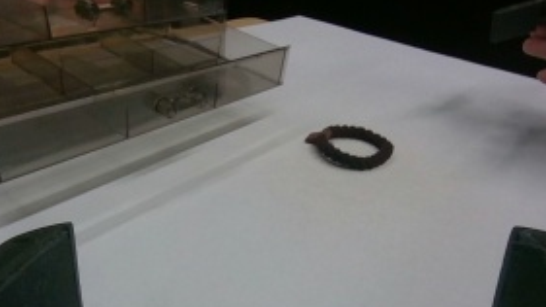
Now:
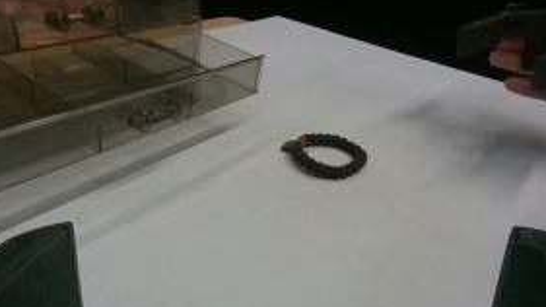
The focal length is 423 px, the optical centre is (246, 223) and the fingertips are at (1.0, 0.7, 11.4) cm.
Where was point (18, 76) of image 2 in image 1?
[49, 66]
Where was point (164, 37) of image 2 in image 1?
[189, 35]
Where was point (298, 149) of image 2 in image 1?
[323, 140]
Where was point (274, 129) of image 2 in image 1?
[299, 121]
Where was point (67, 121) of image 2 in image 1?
[95, 105]
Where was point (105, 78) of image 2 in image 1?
[133, 71]
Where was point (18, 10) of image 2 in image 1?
[49, 2]
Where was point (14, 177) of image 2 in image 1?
[44, 160]
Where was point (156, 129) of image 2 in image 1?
[182, 117]
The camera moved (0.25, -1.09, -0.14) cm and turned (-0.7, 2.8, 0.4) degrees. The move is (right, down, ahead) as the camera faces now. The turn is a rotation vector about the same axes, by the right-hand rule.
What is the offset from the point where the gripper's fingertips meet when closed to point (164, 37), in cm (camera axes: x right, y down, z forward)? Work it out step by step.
Same point in image 1: (189, 35)
Lens distortion: small, but the shift is too small to rely on once the turn is undone
Estimated depth ≈ 32.1 cm
Right of the camera = (x - centre x) × depth / focal length = (164 - 246) × 32.1 / 423 = -6.2 cm
Down from the camera = (y - centre y) × depth / focal length = (37 - 223) × 32.1 / 423 = -14.1 cm
From the fingertips = (right, down, depth) - fingertips = (-6.2, -14.1, 32.1) - (1.0, 0.7, 11.4) = (-7.2, -14.8, 20.7) cm
Is that point where the fingertips would close? no
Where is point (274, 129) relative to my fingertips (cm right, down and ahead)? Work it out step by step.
Same point in image 1: (299, 121)
Lens distortion: small
Without the rotation = (299, 121) rotated by (0.7, -2.8, -0.4) degrees = (278, 116)
Shift in y = 116 - 129 = -13 px
Pixels from centre = 116 - 223 = -107 px
Depth = (focal length × move down - pixels from centre × move ahead) / shift = (423 × (-1.09) - (-107) × (-0.14)) / (-13) = (-461.07 - 14.98) / (-13) = -476.05 / (-13) = 36.6 cm
Right of the camera = (x - centre x) × depth / focal length = (274 - 246) × 36.6 / 423 = 2.4 cm
Down from the camera = (y - centre y) × depth / focal length = (129 - 223) × 36.6 / 423 = -8.1 cm
From the fingertips = (right, down, depth) - fingertips = (2.4, -8.1, 36.6) - (1.0, 0.7, 11.4) = (1.4, -8.8, 25.2) cm
Is that point where the fingertips would close? no
